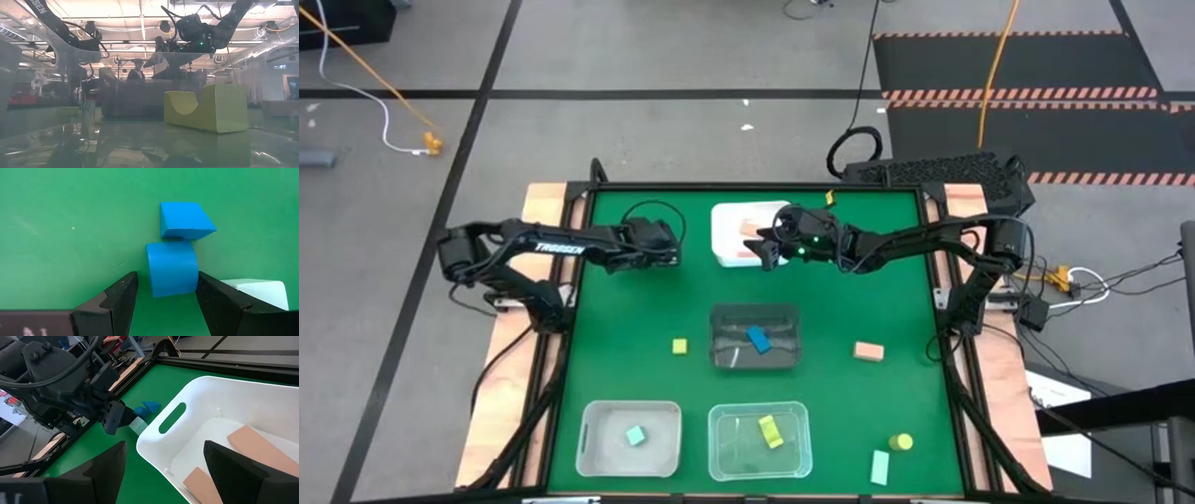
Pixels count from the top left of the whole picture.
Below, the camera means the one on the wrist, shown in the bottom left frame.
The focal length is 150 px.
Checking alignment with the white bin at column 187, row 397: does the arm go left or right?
Going by the photo, right.

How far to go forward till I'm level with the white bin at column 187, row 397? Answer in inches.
Close to 4.6 in.

